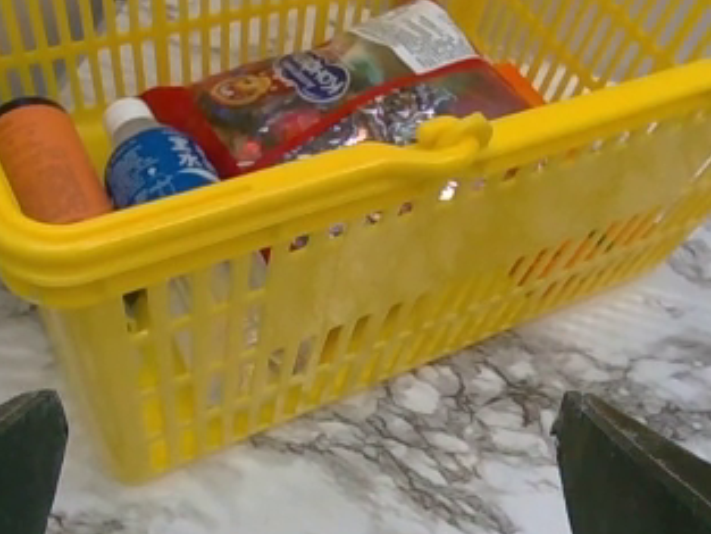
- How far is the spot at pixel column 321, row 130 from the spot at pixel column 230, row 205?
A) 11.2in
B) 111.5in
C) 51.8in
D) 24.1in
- A) 11.2in
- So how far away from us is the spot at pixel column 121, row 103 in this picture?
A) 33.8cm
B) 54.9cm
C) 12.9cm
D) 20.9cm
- B) 54.9cm
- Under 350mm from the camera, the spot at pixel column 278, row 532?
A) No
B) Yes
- A) No
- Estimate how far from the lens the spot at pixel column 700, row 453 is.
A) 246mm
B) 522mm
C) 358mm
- B) 522mm
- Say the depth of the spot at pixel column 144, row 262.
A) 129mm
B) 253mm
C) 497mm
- B) 253mm
